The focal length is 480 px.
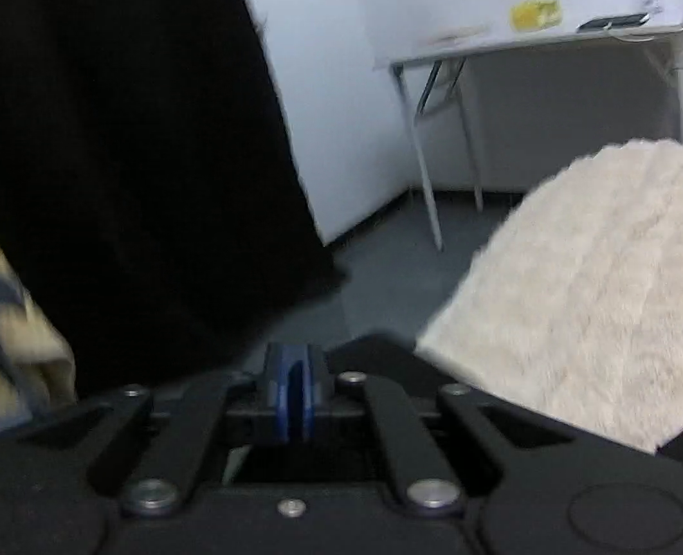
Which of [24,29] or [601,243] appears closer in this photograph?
[601,243]

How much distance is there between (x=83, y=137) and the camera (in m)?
1.151

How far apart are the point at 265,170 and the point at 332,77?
58.1 cm

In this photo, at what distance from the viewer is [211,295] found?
1.505 meters

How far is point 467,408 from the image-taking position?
3.32 inches

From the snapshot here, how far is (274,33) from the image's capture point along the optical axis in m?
1.567

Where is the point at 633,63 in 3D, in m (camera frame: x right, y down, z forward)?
(0.961, -0.654, 1.204)

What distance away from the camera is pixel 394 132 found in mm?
2067

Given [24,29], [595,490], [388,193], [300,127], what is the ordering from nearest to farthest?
[595,490], [24,29], [300,127], [388,193]

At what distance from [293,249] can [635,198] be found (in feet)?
3.893

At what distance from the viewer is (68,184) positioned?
1.150 metres

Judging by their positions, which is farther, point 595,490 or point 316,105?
point 316,105

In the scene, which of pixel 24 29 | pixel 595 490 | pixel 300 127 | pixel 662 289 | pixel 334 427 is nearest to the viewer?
pixel 595 490

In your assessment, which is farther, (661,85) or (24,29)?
(661,85)

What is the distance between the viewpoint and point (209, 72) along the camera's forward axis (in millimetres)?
1308

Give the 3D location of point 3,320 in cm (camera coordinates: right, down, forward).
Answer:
(-68.4, 10.3, 78.9)

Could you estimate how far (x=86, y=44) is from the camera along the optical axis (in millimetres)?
1087

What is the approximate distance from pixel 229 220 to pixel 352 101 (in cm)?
79.3

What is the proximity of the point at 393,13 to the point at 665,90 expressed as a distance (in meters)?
1.126

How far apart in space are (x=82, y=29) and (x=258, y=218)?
2.713 feet

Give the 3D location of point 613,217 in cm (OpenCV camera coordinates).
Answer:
(39.5, -7.9, 60.2)

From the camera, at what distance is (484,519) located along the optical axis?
0.053 m

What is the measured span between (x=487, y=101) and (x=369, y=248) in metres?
0.751
